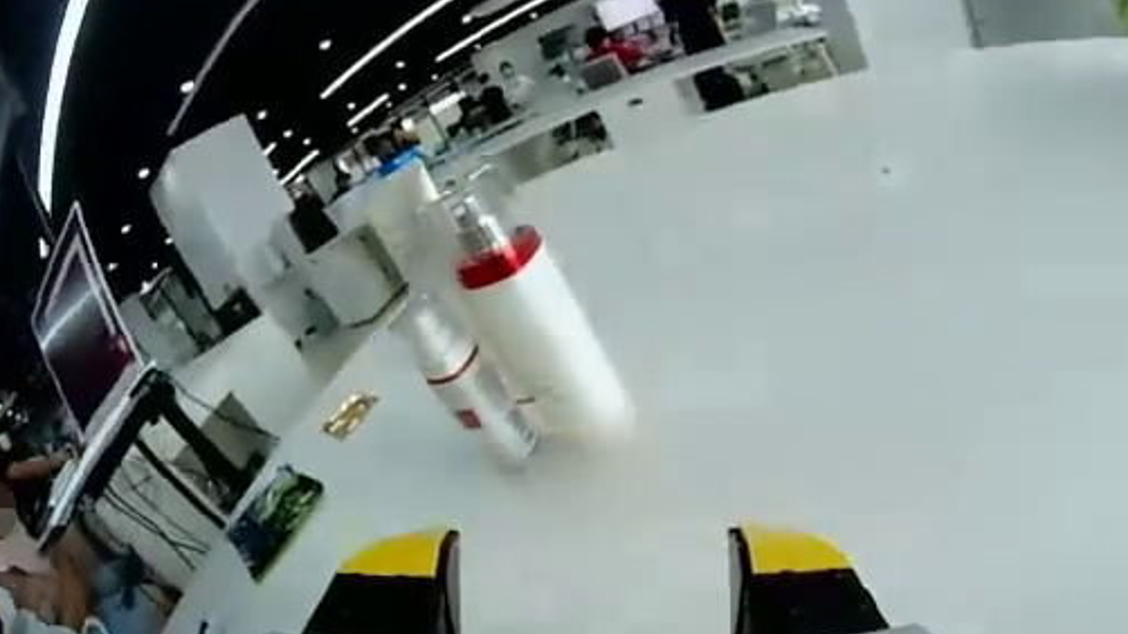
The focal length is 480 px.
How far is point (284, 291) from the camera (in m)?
3.664
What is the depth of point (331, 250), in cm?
328.7
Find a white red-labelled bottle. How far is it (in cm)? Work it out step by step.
Position in the image: (470, 390)
Endpoints: (438, 399), (489, 362)
Size in the image = √((489 − 438)² + (399 − 362)²) = 63 px
True size ≈ 3.5 cm
Depth = focal length × true size ÷ size in the image = 480 × 3.5 ÷ 63 = 26.7 cm
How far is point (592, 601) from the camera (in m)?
0.197
